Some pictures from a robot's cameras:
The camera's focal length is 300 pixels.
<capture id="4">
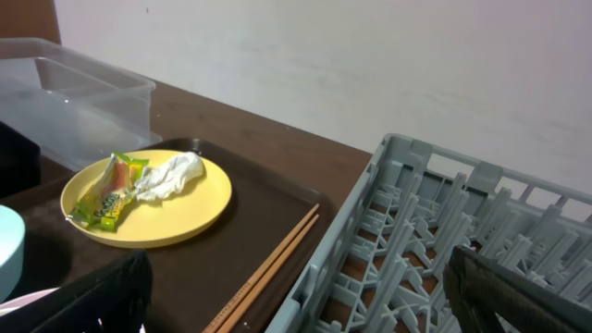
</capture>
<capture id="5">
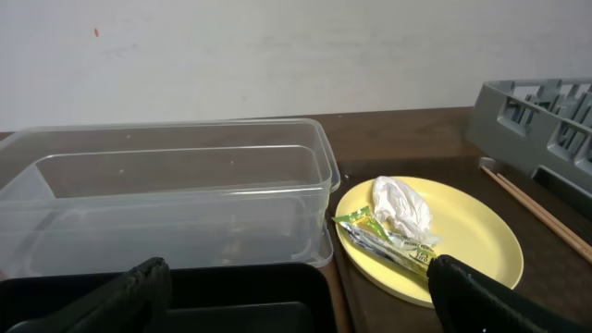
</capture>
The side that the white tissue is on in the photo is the right.
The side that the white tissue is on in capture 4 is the left.
